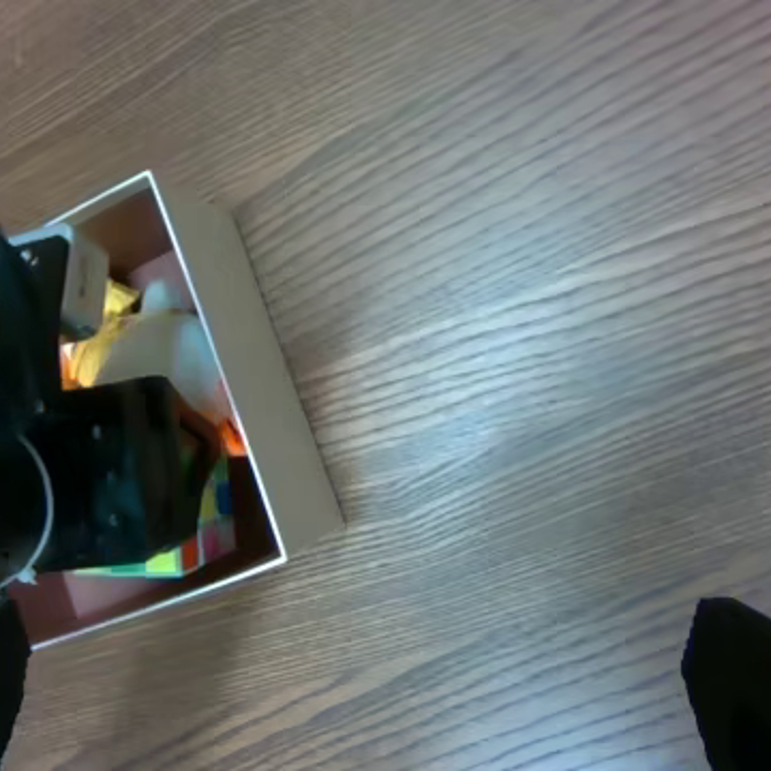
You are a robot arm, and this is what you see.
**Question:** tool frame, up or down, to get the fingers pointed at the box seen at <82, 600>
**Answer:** The gripper should go down.

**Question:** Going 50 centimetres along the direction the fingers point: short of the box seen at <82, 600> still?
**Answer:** No.

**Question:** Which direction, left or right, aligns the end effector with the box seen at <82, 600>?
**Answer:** Looks like left.

